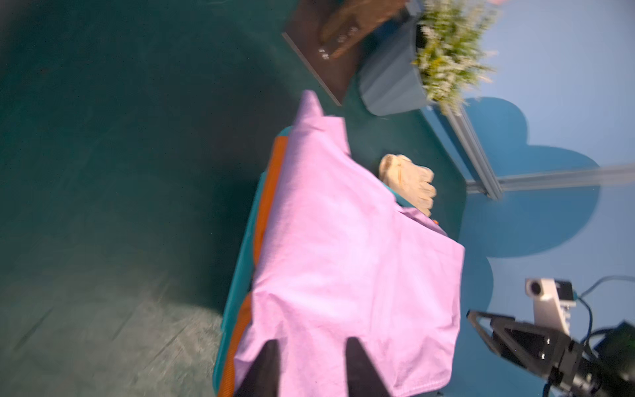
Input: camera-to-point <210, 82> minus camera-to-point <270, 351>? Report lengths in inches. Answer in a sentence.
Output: The gap is 7.2 in.
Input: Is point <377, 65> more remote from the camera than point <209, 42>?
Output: Yes
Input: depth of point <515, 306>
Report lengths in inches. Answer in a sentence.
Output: I'd say 26.5 in.
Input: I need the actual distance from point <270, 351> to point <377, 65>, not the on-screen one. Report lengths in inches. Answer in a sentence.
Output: It's about 17.2 in.
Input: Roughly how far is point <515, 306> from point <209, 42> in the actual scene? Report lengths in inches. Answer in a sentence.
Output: It's about 38.0 in.
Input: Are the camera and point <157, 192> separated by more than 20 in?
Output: No
